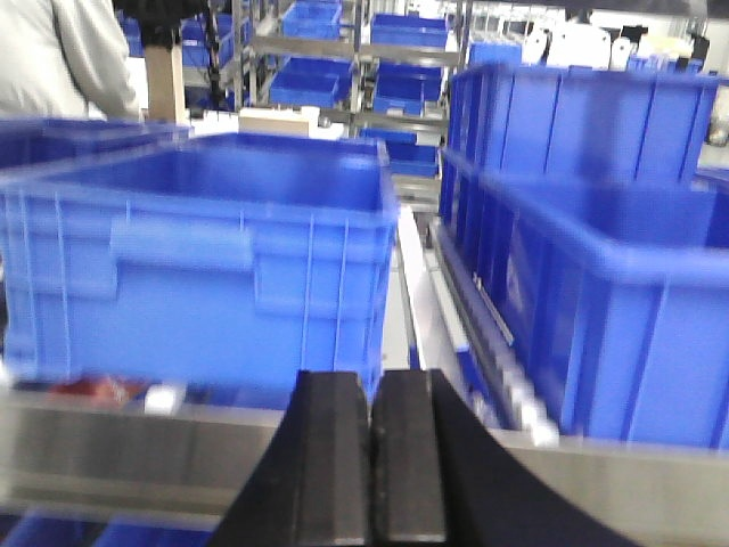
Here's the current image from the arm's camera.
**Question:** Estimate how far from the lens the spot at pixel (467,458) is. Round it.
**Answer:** It's 9cm away.

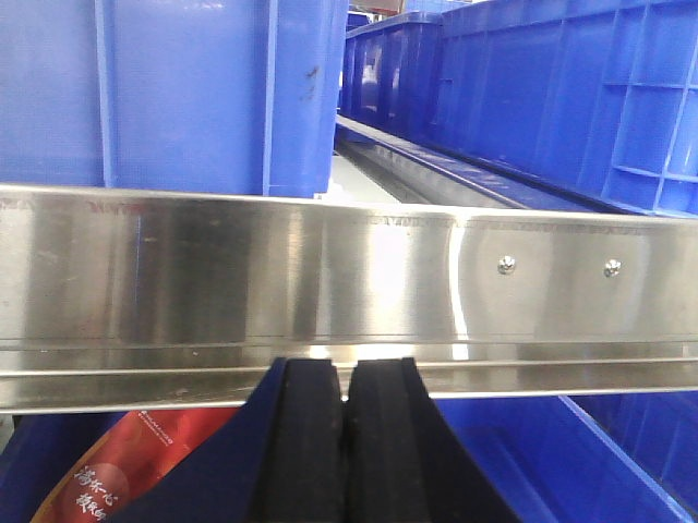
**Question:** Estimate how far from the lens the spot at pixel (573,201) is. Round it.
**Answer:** It's 40cm away.

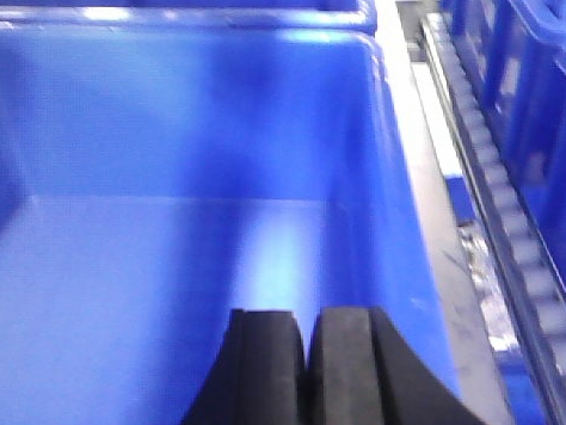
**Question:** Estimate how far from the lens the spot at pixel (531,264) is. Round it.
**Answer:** It's 49cm away.

